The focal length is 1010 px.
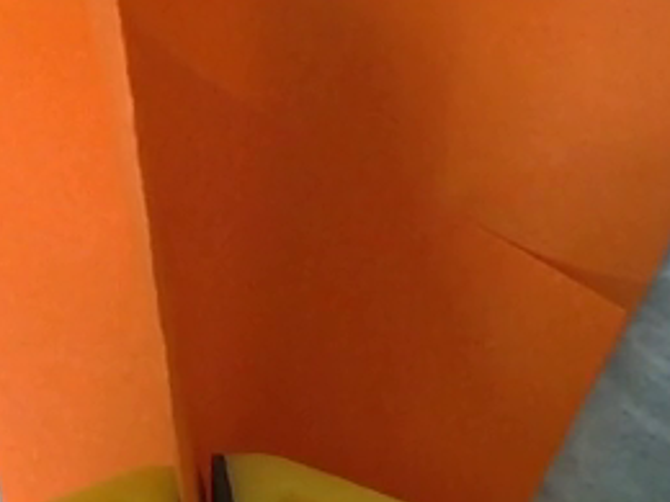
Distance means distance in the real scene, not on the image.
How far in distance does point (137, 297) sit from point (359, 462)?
2.7 centimetres

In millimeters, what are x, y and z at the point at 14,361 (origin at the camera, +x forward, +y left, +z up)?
(106, 34, -12)

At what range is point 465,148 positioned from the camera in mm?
92

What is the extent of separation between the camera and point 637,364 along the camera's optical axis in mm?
91

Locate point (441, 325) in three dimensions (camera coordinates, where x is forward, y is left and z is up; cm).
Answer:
(9.3, -0.9, -0.6)

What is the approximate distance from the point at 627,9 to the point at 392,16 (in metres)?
0.020

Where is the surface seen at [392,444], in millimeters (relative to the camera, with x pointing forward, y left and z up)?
(96, -5, -17)

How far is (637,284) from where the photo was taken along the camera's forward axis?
90 mm

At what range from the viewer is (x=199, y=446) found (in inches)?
3.91

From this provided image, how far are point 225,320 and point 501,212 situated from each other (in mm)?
28

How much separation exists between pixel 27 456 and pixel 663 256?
65 millimetres

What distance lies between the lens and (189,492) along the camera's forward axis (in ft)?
0.278

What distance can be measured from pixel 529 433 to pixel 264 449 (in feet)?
0.080

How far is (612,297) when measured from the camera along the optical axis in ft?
0.298

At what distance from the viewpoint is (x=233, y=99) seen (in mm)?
96

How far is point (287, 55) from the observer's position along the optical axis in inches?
3.73

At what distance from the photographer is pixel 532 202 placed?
3.58 inches
